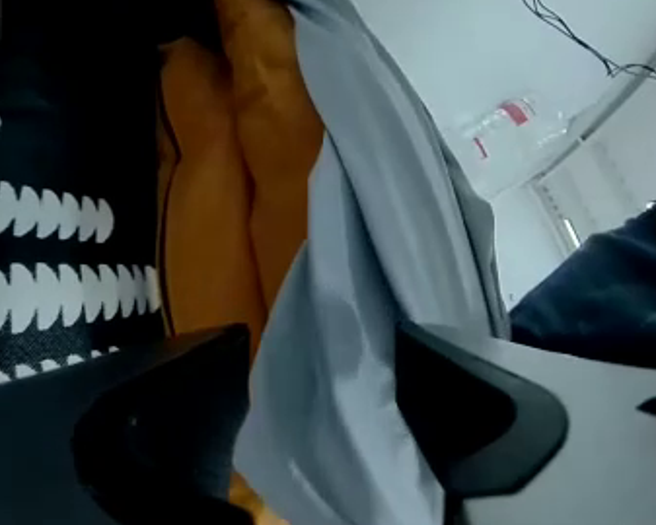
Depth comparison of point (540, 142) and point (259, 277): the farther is point (540, 142).
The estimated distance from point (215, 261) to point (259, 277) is 39 millimetres.
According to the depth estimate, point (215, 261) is 223 millimetres from the camera.
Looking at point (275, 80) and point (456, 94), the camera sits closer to point (275, 80).
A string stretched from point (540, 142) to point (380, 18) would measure 1094 millimetres.
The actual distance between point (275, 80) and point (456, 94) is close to 985 millimetres.
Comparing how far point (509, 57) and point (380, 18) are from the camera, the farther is point (509, 57).
